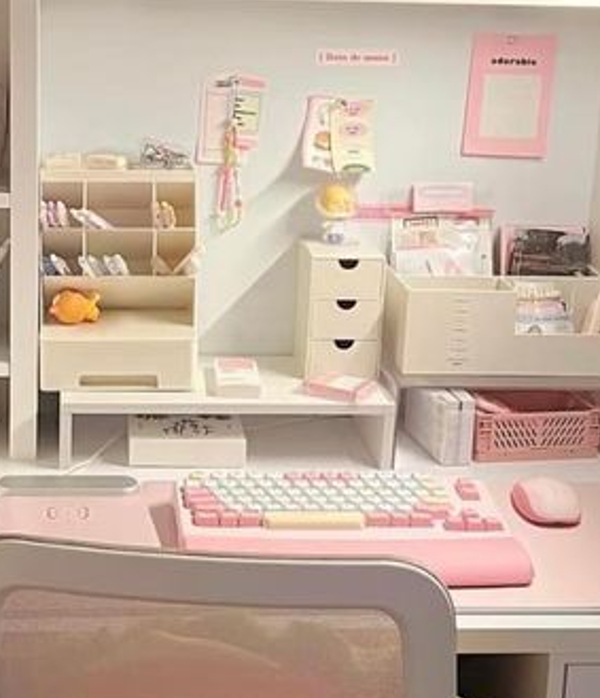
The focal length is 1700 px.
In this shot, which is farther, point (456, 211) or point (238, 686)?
point (456, 211)

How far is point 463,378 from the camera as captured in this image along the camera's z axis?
2329 millimetres

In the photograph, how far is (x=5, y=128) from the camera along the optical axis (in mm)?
2306

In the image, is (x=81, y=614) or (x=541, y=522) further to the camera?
(x=541, y=522)

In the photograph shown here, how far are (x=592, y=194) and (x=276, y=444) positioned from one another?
0.59 meters

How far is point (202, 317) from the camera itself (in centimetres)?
247

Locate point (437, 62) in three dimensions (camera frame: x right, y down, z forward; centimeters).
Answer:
(19, -40, 241)

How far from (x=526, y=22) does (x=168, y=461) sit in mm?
801

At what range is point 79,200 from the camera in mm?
2329

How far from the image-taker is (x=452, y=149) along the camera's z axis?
2448mm

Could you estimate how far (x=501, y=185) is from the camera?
247 cm

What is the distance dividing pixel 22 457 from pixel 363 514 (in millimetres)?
516

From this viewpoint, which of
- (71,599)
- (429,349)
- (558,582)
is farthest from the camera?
(429,349)

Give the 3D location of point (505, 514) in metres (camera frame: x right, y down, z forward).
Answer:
(0.26, 0.21, 2.13)

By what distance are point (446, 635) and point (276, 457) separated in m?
0.91

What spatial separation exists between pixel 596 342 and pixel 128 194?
0.67 meters

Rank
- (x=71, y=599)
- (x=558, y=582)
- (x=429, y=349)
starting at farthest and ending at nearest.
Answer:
(x=429, y=349)
(x=558, y=582)
(x=71, y=599)

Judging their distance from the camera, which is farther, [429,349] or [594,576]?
[429,349]

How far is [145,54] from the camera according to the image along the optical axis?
2.36 m

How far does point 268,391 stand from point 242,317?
0.62ft

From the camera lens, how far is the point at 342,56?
239 cm

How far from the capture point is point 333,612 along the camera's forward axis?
146cm

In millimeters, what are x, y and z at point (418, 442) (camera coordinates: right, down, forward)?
(167, 132, 2398)
